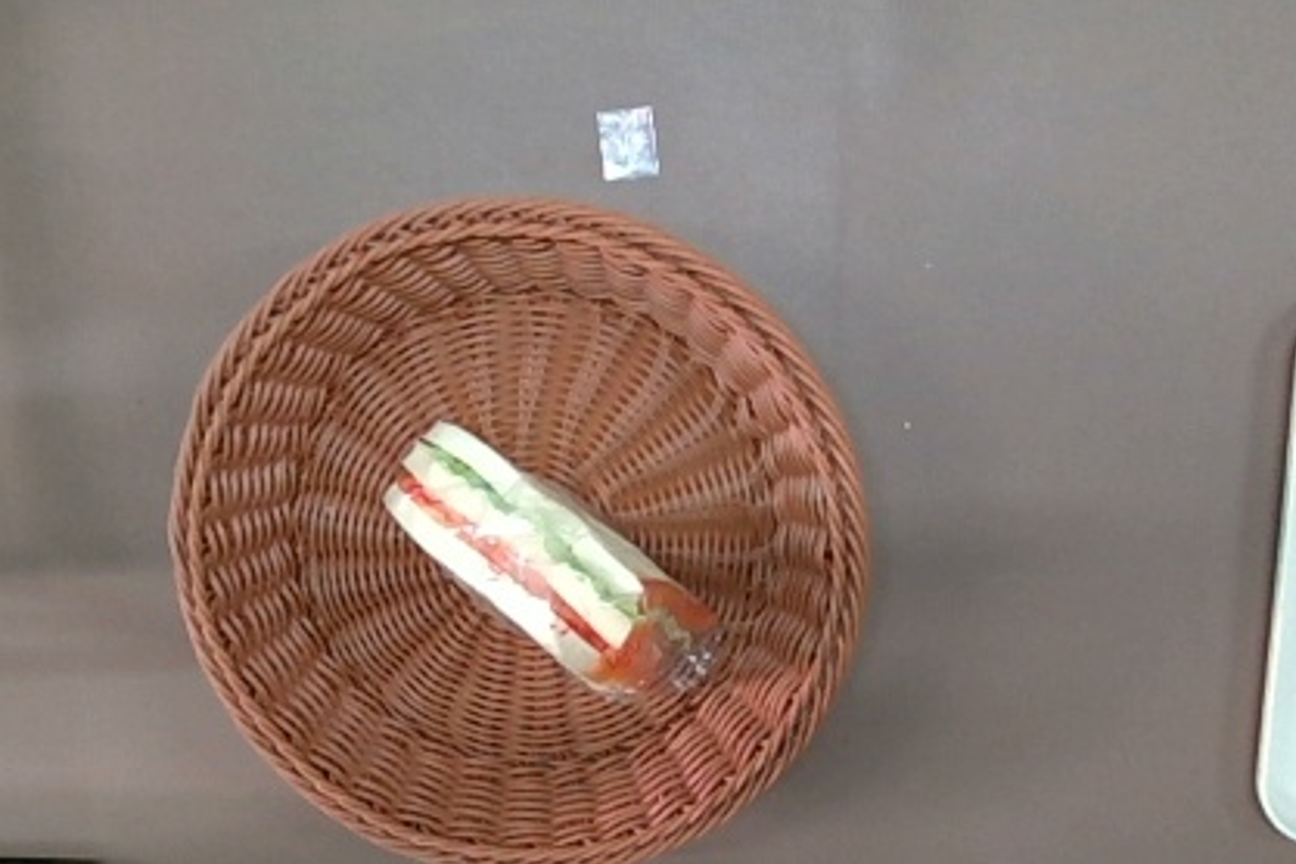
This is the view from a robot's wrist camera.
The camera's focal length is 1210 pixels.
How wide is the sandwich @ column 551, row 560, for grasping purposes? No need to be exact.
The true width of the sandwich @ column 551, row 560 is 5 centimeters.
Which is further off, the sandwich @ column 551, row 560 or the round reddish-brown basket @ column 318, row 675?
Between the sandwich @ column 551, row 560 and the round reddish-brown basket @ column 318, row 675, the more distant from the lens is the round reddish-brown basket.
